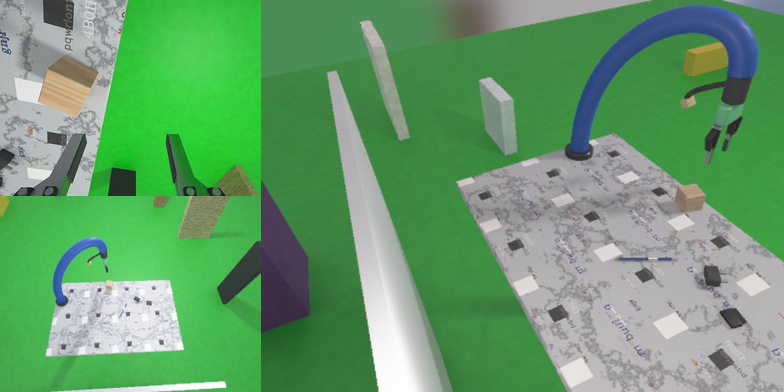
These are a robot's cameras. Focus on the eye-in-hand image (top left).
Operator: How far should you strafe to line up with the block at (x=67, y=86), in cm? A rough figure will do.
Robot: 7 cm to the left.
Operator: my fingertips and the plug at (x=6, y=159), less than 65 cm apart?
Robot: Yes.
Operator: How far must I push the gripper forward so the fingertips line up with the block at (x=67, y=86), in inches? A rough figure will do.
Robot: 3 in.
